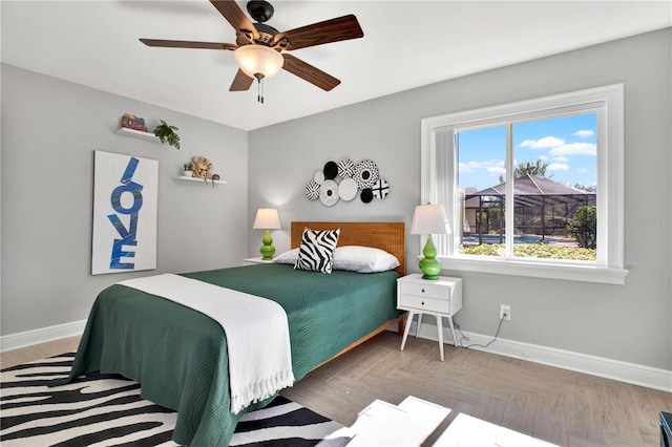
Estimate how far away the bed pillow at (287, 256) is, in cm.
356.5
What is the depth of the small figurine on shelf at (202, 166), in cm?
421.1
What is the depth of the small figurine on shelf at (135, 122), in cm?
352.2
